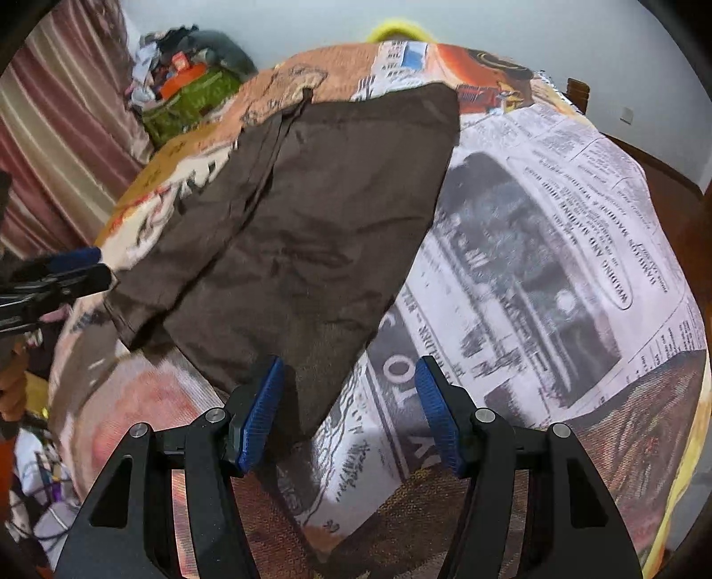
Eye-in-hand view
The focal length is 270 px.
Query: Please tell me whether the spot @ (192, 98) or the point at (384, 439) is farther from the camera. Answer in a sentence.
Result: Depth comparison of the spot @ (192, 98) and the point at (384, 439): the farther is the spot @ (192, 98).
Query: Which one is less deep in the scene, the point at (185, 234) or the point at (135, 290)? Answer in a sentence.
Result: Depth-wise, of the point at (185, 234) and the point at (135, 290), the nearer is the point at (135, 290).
Query: Distance of the point at (378, 316) from the lens? Answer in a sentence.
Result: In this image, the depth of the point at (378, 316) is roughly 14 cm.
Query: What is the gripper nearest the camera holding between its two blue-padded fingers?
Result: Nothing, its fingers are open
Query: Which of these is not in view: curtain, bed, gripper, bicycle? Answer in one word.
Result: Bicycle
Query: Please verify whether the lens is less than 10 cm from the point at (242, 141). Yes or no?
Result: no
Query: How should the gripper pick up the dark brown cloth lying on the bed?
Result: Pinch a raised edge or fold
